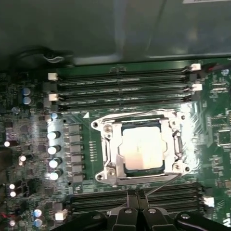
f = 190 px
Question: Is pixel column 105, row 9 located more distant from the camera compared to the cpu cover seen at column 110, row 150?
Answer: no

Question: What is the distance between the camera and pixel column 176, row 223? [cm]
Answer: 9.8 centimetres

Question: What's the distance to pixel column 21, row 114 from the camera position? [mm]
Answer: 206 millimetres

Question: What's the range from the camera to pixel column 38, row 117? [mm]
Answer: 205 millimetres

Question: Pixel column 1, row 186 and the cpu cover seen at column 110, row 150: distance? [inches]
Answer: 4.5 inches

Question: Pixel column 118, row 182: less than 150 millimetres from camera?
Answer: no

